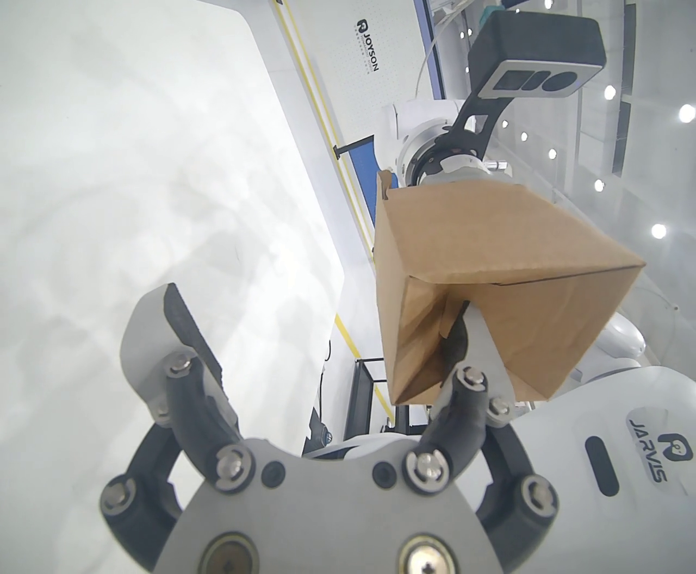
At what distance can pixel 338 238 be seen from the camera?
2572mm

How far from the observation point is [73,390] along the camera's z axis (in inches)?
6.43

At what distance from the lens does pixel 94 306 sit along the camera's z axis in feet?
0.605

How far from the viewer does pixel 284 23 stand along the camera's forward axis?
2.188 meters

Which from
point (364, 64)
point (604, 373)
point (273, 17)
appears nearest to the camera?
point (604, 373)

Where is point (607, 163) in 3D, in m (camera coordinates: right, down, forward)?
(3.941, -1.836, 3.387)

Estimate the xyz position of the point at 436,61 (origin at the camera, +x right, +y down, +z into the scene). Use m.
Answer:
(0.908, -2.001, 2.140)

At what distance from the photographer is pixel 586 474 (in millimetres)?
286

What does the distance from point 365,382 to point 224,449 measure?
240.7 cm

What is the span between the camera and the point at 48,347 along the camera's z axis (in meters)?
0.155

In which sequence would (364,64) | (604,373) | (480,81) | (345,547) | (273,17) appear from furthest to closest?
(364,64) → (273,17) → (604,373) → (480,81) → (345,547)

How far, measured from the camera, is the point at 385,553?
44mm

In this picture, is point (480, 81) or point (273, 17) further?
point (273, 17)

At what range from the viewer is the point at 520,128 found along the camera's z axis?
16.027 feet

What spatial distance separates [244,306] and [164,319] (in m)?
0.267

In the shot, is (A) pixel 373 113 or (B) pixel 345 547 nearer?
(B) pixel 345 547

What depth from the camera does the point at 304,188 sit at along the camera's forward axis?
573 millimetres

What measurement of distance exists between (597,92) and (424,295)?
5555mm

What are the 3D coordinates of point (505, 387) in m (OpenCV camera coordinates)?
(0.058, 0.032, 0.085)

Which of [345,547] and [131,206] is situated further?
[131,206]

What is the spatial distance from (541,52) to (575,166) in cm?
578.6

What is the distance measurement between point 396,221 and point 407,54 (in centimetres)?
295.5

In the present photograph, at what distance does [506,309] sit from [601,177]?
548.5 centimetres
